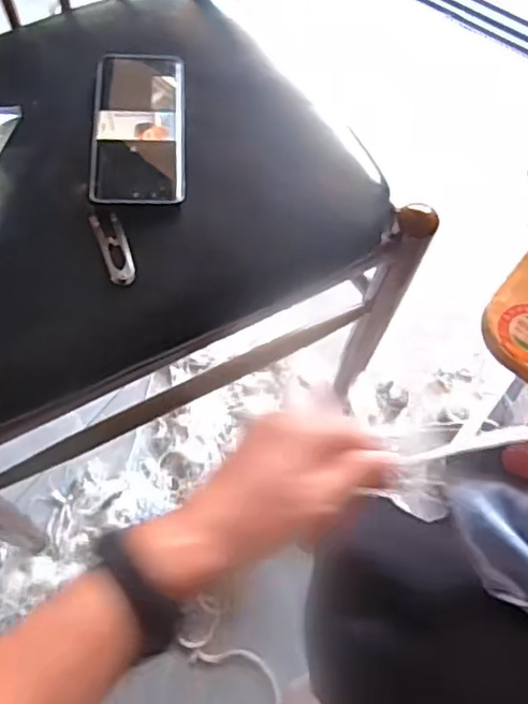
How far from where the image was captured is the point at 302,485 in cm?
36.6

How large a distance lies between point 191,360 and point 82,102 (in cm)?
43.6

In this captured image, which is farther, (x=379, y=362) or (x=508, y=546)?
(x=379, y=362)

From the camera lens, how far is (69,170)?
559 mm

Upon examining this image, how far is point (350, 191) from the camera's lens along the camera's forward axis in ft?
1.954

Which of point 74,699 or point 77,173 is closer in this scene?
point 74,699

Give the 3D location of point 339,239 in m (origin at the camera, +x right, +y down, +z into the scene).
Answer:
(0.065, -0.098, 0.597)

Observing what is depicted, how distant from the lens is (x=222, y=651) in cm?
81.8

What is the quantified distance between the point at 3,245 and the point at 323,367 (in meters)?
0.485

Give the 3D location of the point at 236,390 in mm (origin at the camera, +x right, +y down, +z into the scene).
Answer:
(-37, 47, 923)

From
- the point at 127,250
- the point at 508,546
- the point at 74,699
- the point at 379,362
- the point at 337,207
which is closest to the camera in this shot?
the point at 74,699

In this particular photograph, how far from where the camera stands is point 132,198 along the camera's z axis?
542mm

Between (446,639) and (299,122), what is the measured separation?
1.356ft

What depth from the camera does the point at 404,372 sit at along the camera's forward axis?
0.964 meters

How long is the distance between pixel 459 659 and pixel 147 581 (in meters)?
0.164

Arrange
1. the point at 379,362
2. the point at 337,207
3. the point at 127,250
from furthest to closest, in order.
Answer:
1. the point at 379,362
2. the point at 337,207
3. the point at 127,250

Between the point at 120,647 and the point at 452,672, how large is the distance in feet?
0.551

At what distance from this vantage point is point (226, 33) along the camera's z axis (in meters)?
0.630

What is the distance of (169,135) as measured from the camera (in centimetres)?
56.6

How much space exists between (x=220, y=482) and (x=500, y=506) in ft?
0.471

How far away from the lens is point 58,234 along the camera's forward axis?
55.3 centimetres

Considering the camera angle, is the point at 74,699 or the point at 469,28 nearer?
the point at 74,699

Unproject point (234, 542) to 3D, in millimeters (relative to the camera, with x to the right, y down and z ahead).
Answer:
(-15, 91, 348)
